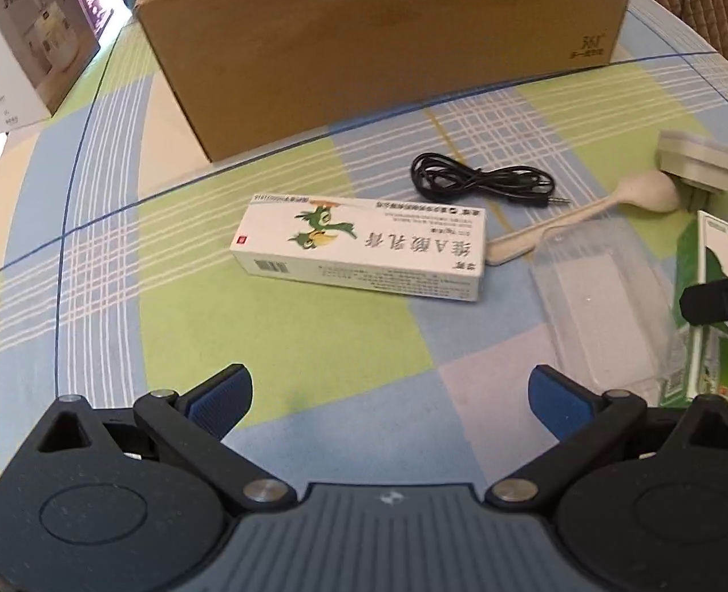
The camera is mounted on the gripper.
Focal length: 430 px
Which is further into the scene, pixel (559, 185) or pixel (182, 45)?
pixel (559, 185)
Estimate depth: pixel (546, 22). Use millimetres.
230 mm
Please determine how far apart pixel (613, 282) and pixel (182, 45) are. Use millimetres.
265 mm
How far off is pixel (284, 254) from whoever took this picture? Use millimetres.
201 mm
Can you measure pixel (500, 85) to pixel (284, 254)? Use millimetres.
211 mm
I'd like the distance from the camera to pixel (500, 85). Use millimetres.
280 mm
How much distance separates the camera from pixel (613, 282)? Use millimetres.
202 mm
Range to pixel (725, 371)? Use millimetres.
140 mm
